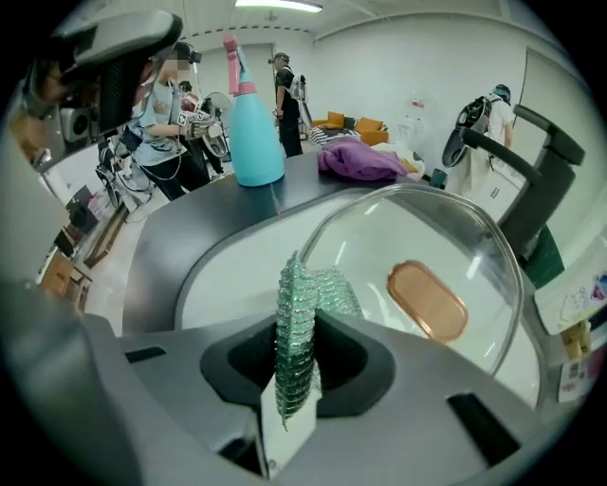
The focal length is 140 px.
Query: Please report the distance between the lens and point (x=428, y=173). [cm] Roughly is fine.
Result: It's roughly 173 centimetres from the lens.
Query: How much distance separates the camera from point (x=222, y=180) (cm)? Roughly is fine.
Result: About 25 centimetres.
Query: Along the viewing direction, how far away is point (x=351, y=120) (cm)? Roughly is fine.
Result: Maybe 239 centimetres.
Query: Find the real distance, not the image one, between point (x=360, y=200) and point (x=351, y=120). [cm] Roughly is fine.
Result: It comes to 341 centimetres.
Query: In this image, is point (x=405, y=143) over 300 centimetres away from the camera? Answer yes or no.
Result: no
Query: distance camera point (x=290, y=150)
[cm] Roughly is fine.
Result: Maybe 215 centimetres.
